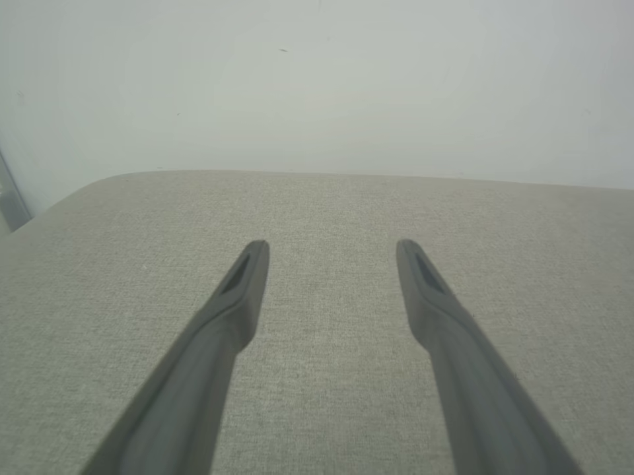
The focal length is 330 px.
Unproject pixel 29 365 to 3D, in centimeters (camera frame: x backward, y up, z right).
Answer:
(-22.5, -8.6, -19.1)

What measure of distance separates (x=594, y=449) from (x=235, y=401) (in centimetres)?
21.9

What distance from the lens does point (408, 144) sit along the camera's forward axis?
63.8cm

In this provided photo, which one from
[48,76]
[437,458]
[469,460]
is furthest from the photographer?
[48,76]

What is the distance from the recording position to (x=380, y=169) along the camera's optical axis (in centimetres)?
66.9

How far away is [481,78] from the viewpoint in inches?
22.07

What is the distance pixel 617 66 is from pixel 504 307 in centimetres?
61.6

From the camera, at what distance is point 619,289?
10.53 inches

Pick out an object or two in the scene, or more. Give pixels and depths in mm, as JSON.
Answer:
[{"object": "garment", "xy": [332, 247], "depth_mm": 323}]

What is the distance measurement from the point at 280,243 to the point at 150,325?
132 mm

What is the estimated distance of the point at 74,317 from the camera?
25.8 cm

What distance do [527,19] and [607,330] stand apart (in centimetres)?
53.9

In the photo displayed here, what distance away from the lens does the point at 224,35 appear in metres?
0.56

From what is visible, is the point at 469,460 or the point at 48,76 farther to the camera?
the point at 48,76

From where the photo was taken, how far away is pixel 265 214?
0.38m

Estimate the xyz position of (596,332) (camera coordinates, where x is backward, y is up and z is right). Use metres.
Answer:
(-0.234, -0.075, 0.220)

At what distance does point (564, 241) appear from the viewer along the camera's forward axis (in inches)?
12.95

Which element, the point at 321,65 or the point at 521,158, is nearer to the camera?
the point at 321,65
